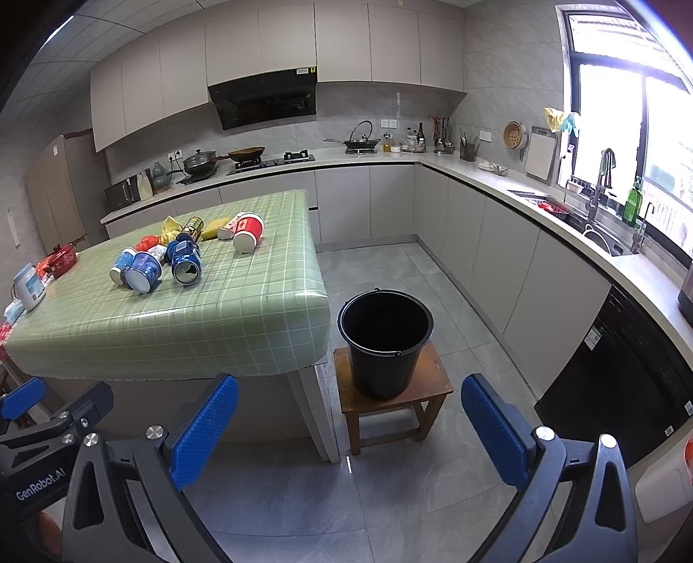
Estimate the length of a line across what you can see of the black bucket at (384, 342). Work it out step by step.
Real span ≈ 30.3 cm
Edge pixels: (357, 389), (399, 291)
Span in the image = √((399 − 357)² + (389 − 291)²) = 107 px
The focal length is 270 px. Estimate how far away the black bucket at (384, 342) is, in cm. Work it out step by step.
Depth = focal length × real span / span in the image = 270 × 30.3 / 107 = 76.5 cm
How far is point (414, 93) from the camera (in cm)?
196.9
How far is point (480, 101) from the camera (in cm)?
160.0
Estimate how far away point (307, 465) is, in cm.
93.5
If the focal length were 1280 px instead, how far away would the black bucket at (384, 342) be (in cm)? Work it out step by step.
Depth = focal length × real span / span in the image = 1280 × 30.3 / 107 = 362.5 cm
